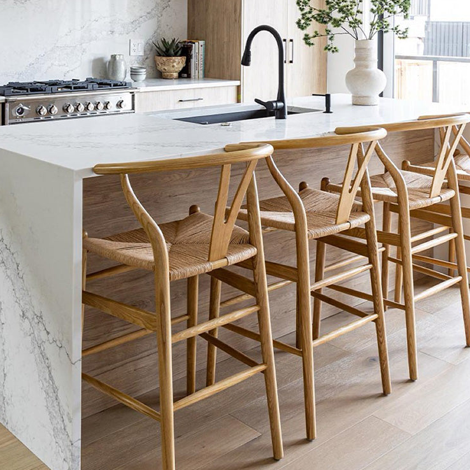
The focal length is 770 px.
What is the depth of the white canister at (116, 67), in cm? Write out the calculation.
Edge pixels: (117, 53), (117, 81)
Real size ≈ 18.6 cm
Size in pixels = 81 - 53 = 28 px
Depth = focal length * real size / size in pixels = 770 * 18.6 / 28 = 511.5 cm
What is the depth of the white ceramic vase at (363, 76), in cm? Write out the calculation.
Edge pixels: (364, 39), (366, 106)
Real size ≈ 29.4 cm
Size in pixels = sqrt((366 - 364)^2 + (106 - 39)^2) = 67 px
Depth = focal length * real size / size in pixels = 770 * 29.4 / 67 = 337.9 cm
